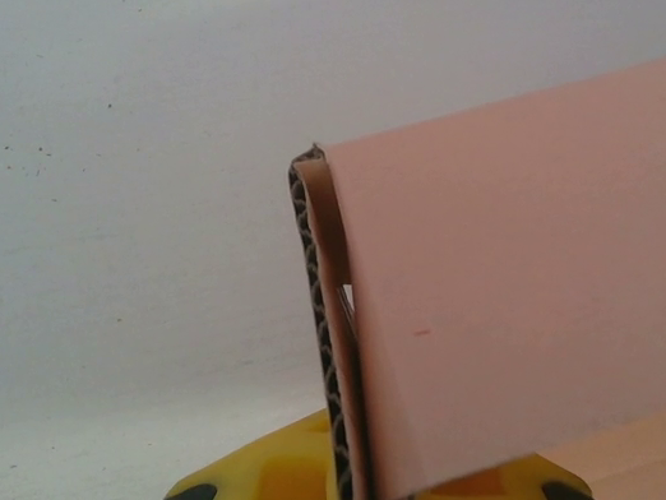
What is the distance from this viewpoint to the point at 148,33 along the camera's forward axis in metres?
0.160

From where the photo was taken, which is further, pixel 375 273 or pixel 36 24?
pixel 36 24

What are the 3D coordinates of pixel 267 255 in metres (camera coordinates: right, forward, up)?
(-0.020, 0.152, -0.002)

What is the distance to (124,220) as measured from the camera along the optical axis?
0.154 meters

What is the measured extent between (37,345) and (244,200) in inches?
2.89

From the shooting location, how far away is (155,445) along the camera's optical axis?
14.6cm

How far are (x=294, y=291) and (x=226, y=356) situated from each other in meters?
0.027

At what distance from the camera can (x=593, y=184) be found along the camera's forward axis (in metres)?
0.065

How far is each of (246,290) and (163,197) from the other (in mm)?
38

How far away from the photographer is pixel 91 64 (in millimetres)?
159

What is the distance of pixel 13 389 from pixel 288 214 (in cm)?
9.4

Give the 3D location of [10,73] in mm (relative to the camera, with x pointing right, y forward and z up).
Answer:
(-100, 159, 55)

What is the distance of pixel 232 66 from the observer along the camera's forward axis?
0.159m

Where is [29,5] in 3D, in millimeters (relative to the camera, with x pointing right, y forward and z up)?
(-96, 162, 78)

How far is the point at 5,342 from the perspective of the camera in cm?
15.0

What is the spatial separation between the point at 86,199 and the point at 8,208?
0.023 metres

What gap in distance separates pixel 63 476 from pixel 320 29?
0.506 feet

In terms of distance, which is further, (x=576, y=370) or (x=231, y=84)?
(x=231, y=84)

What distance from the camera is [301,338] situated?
149mm

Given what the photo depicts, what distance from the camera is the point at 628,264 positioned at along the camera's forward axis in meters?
0.060

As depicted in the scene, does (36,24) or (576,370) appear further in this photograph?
(36,24)
